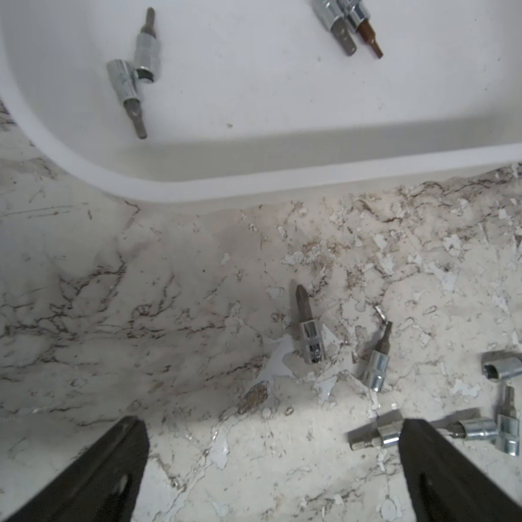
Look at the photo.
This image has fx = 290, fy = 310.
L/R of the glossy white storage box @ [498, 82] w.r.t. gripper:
right
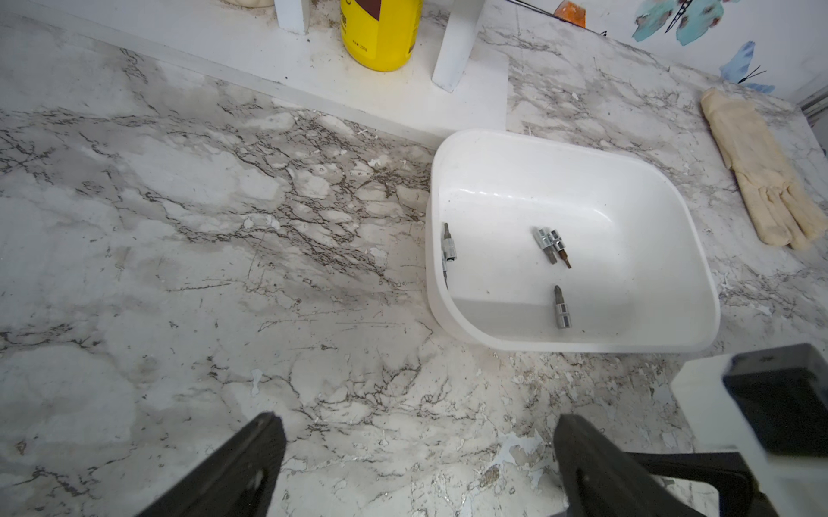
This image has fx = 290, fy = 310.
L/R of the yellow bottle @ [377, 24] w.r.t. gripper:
left
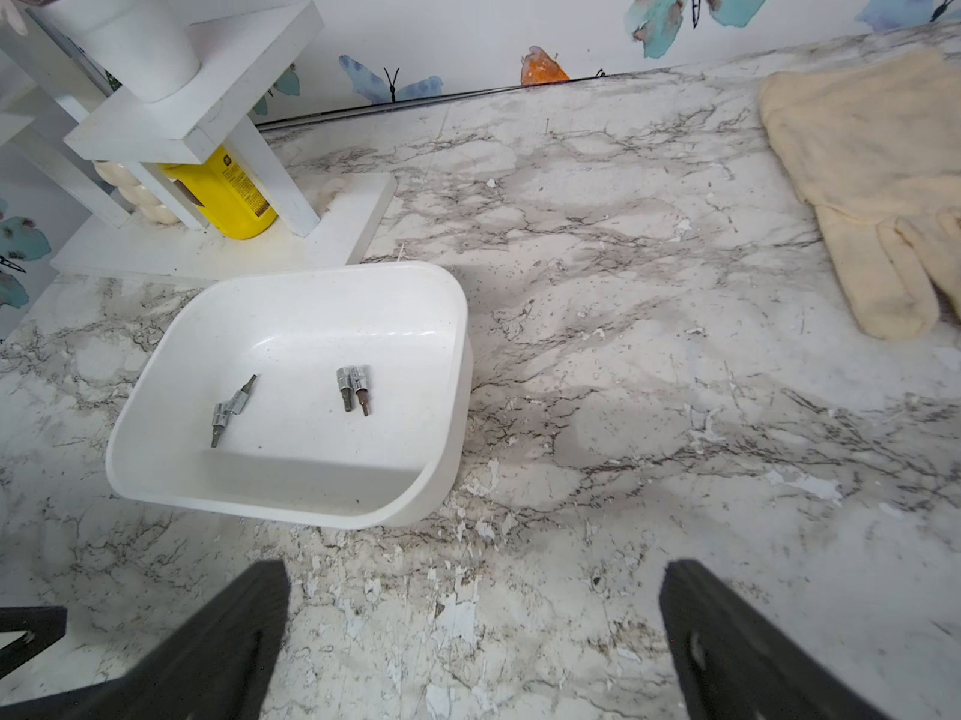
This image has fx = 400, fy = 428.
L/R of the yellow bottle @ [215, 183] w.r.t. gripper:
left
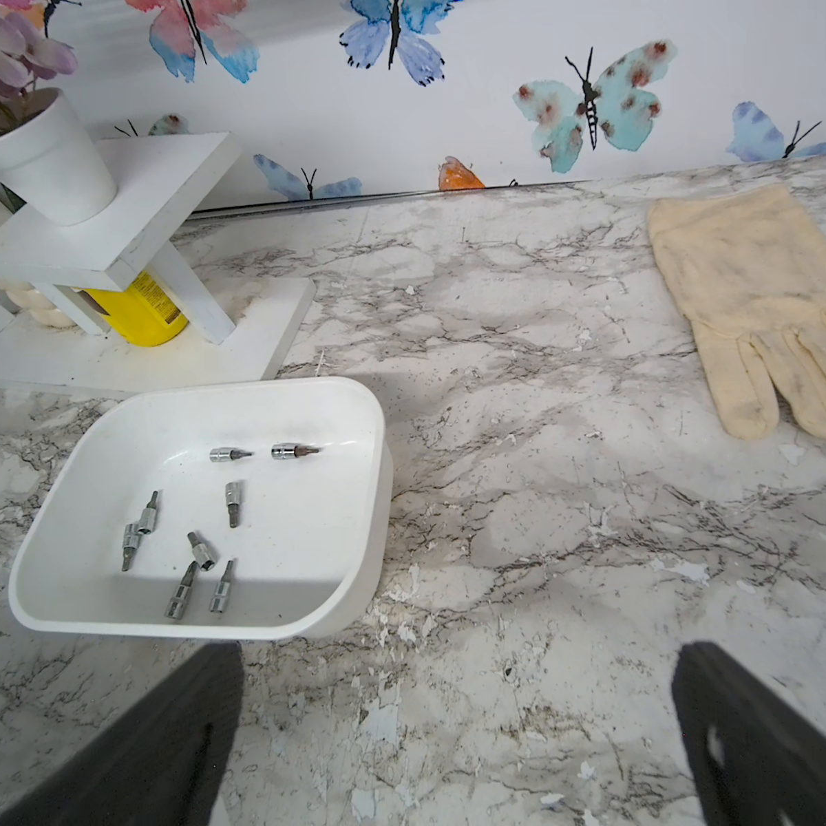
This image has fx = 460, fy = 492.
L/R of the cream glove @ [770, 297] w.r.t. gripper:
right
